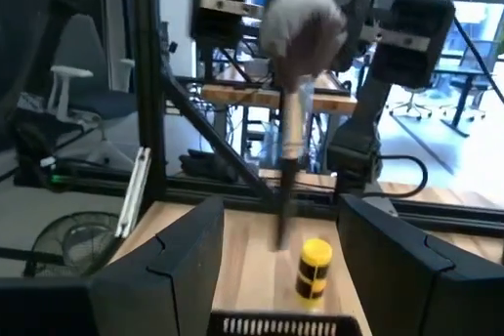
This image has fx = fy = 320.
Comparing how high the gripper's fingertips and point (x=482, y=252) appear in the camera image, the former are higher.
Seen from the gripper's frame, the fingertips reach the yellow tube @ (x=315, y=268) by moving 2.0 inches right, 6.8 inches down and 7.2 inches forward.
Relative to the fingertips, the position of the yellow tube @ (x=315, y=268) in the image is lower.
